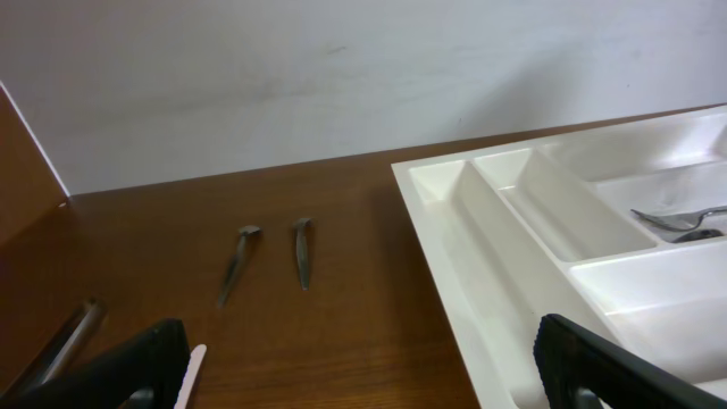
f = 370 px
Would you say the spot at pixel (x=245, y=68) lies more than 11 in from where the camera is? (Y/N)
Y
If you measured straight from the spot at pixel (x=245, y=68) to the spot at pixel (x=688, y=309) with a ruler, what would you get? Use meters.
0.592 m
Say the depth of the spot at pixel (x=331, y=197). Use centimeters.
51.6 cm
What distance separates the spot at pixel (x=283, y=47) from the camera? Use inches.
21.7 in
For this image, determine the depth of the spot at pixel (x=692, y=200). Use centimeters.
37.2 cm
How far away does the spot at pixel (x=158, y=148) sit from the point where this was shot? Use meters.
0.623 m
